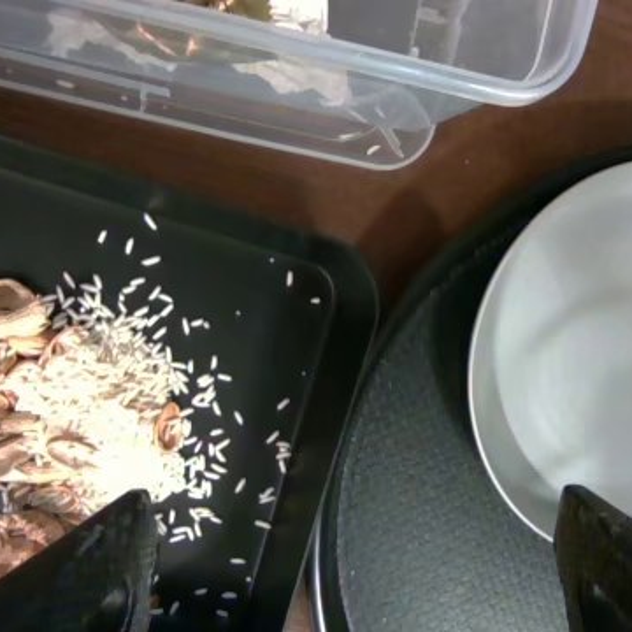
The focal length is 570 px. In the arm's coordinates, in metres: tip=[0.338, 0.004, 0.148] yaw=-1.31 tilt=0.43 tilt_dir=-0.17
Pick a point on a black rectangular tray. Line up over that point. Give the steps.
Black rectangular tray: at (290, 316)
Going straight down, the gripper lands at: (290, 370)
Offset right in the picture ~ 0.000 m
Offset up in the picture ~ 0.023 m
Picture right, in the arm's axes = (cos(yaw), sin(yaw)) = (cos(-1.31), sin(-1.31)) = (0.258, -0.966)
Picture up, in the arm's axes = (-sin(yaw), cos(yaw)) = (0.966, 0.258)
Move = offset right * picture right + offset up * picture up = 0.000 * (0.258, -0.966) + 0.023 * (0.966, 0.258) = (0.022, 0.006) m
Target = tip + move = (0.338, 0.004) + (0.022, 0.006) = (0.360, 0.010) m
Distance to move = sqrt(0.022**2 + 0.006**2) = 0.023 m
Already lined up (within 0.02 m)? 0.023 >= 0.02, so no
